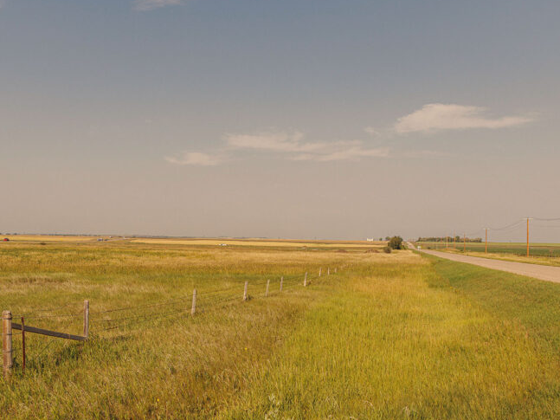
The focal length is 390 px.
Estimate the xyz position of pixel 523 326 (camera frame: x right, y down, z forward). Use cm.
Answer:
(777, 385, 1379)

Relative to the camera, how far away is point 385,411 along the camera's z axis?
6.13m

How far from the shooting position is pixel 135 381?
6.62m

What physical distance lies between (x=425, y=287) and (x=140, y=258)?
3607 cm

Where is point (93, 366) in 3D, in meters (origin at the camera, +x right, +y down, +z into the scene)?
(-3.94, 3.31, 7.66)

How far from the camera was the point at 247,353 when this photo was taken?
9026 millimetres

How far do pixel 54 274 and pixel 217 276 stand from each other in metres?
13.1

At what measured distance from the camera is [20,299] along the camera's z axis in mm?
17075

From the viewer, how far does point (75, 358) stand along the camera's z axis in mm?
8539

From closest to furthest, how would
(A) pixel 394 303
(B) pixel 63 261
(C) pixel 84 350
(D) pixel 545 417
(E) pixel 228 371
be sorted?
(D) pixel 545 417
(E) pixel 228 371
(C) pixel 84 350
(A) pixel 394 303
(B) pixel 63 261

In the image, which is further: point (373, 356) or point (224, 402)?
point (373, 356)

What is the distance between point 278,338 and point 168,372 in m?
4.37

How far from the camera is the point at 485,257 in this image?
240 feet

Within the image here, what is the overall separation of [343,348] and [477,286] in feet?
69.2

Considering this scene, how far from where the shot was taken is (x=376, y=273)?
4044 cm

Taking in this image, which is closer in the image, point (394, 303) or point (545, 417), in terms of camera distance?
point (545, 417)

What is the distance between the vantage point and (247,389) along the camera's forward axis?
21.8 feet

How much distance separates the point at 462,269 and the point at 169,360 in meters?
39.3

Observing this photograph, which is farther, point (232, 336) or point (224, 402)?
point (232, 336)

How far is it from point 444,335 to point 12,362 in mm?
11534

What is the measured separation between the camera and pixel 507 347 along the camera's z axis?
421 inches

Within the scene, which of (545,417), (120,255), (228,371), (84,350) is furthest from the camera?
(120,255)

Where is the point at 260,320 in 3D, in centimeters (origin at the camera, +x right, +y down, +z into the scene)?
(-72, 373, 1293)
